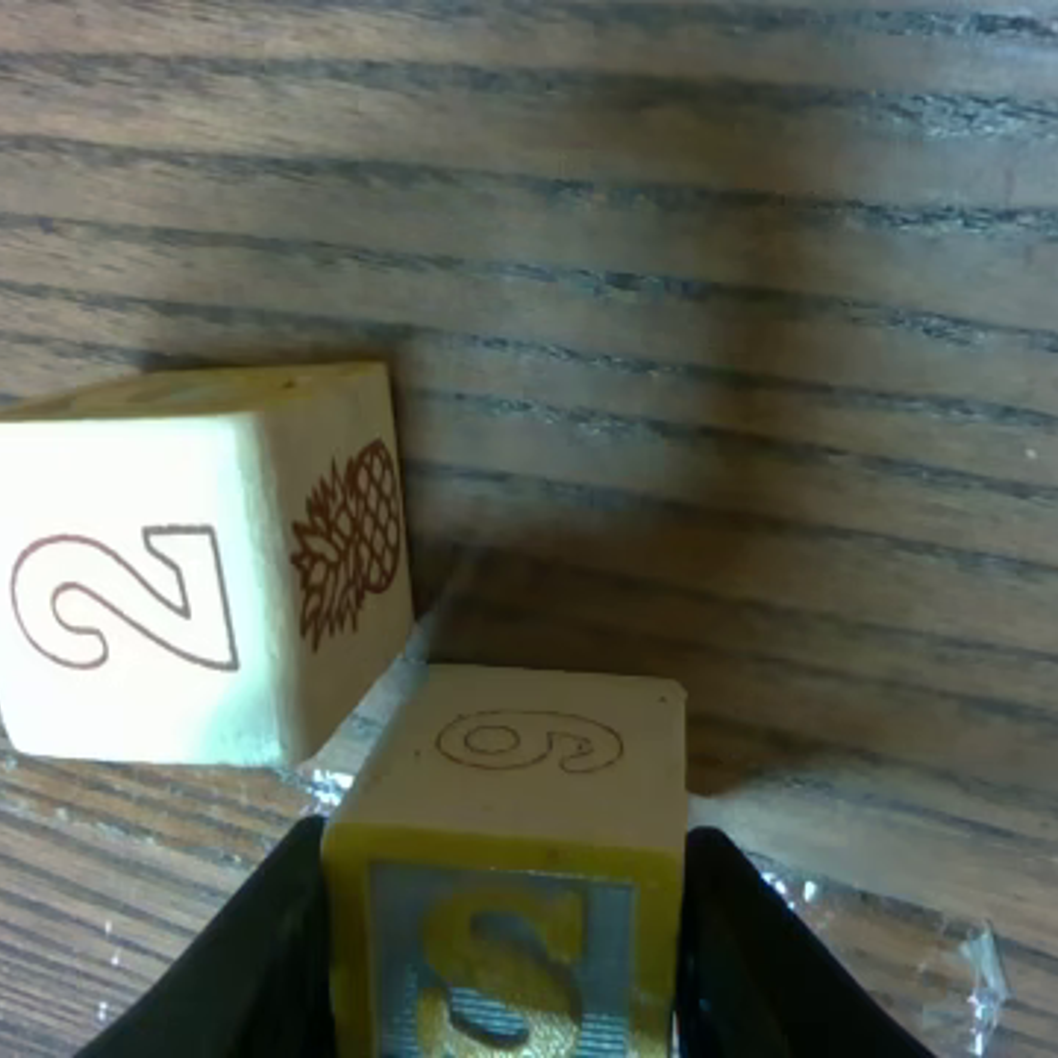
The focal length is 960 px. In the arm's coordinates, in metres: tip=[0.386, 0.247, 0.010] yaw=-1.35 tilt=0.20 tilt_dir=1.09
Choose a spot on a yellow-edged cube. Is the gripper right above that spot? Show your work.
Yellow-edged cube: at (501, 853)
Where the gripper would land: (536, 875)
Gap right in the picture ≈ 0.000 m
Gap up in the picture ≈ 0.013 m
Picture right, in the arm's axes = (cos(yaw), sin(yaw)) = (cos(-1.35), sin(-1.35)) = (0.219, -0.976)
Picture up, in the arm's axes = (-sin(yaw), cos(yaw)) = (0.976, 0.219)
Move = gap right × picture right + gap up × picture up = 0.000 × (0.219, -0.976) + 0.013 × (0.976, 0.219) = (0.013, 0.003) m
Goal = tip + move = (0.386, 0.247) + (0.013, 0.003) = (0.399, 0.250) m
Length of the move = √(0.013² + 0.003²) = 0.013 m
Lined up (within 0.02 m)? 0.013 < 0.02, so yes
